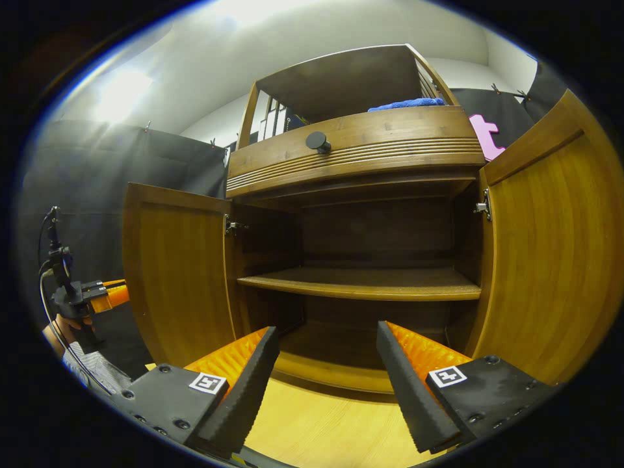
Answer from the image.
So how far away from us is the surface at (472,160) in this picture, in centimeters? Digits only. 23.3
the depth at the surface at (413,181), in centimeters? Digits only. 30.5
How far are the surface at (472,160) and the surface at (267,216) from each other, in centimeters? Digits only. 54.3
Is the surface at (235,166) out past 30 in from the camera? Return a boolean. False
